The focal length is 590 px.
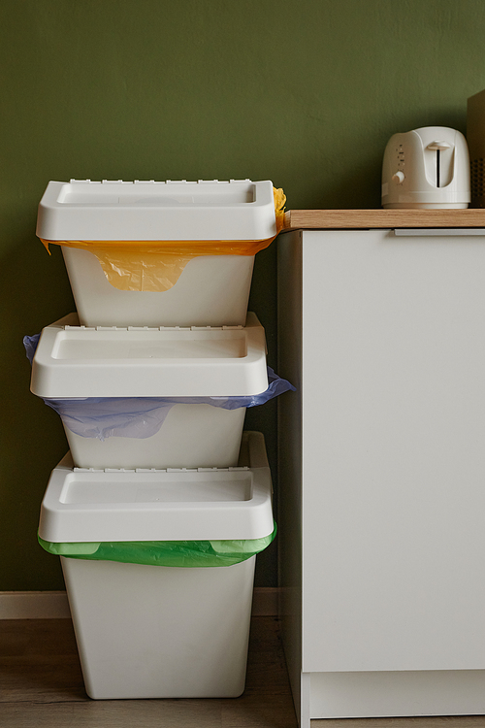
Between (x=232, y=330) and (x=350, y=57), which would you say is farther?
(x=350, y=57)

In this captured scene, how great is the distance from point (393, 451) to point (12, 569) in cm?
104

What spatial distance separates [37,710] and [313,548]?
67cm

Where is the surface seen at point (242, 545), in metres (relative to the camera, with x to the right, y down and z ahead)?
(0.00, 0.32, 1.04)

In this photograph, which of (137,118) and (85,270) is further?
(137,118)

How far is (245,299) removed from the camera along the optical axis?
112 centimetres

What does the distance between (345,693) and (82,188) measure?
109 cm

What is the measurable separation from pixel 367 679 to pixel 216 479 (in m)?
0.48

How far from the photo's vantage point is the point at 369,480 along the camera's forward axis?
1.01 meters

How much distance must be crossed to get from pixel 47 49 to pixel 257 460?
1.02 metres

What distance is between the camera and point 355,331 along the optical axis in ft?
3.20

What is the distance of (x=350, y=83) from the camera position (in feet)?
4.44

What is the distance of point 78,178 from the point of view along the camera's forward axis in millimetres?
1372

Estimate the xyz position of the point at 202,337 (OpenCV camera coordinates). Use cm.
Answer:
(-8, -5, 111)

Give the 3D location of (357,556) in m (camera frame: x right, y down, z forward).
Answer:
(0.20, 0.33, 1.03)

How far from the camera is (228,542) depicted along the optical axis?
1.04 meters

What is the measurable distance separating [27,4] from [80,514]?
1121mm

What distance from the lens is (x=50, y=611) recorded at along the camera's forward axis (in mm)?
1500

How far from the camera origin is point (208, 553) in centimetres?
105

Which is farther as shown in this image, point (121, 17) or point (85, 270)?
point (121, 17)

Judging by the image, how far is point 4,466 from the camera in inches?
57.5
